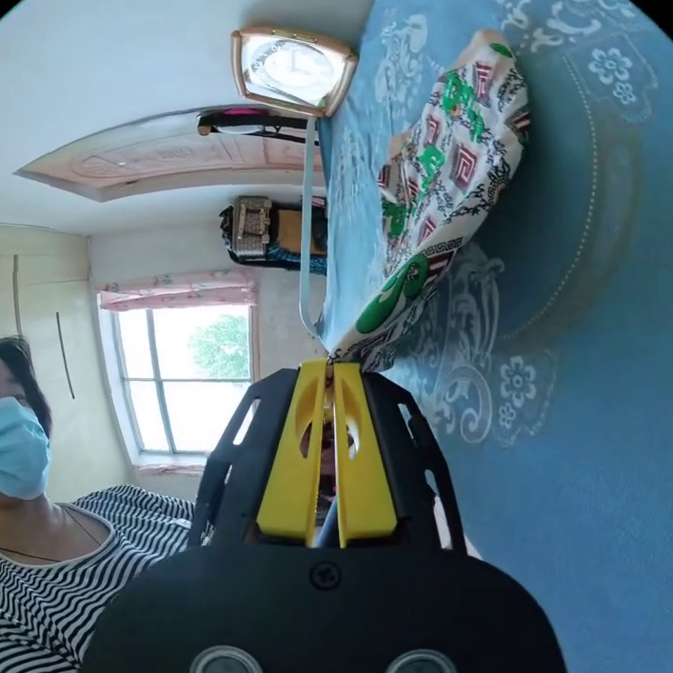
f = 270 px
camera range gap point (167, 201) over the shirt at (452, 163)	2.29 m
3D distance between the shirt at (452, 163) and point (167, 201)	3.43 m
farther-by point (89, 409) vs point (463, 155)	2.88 m
point (532, 373) depth estimate	0.21 m
point (285, 272) distance from viewpoint	3.96 m
more remote of point (155, 397) and point (391, 257)	point (155, 397)
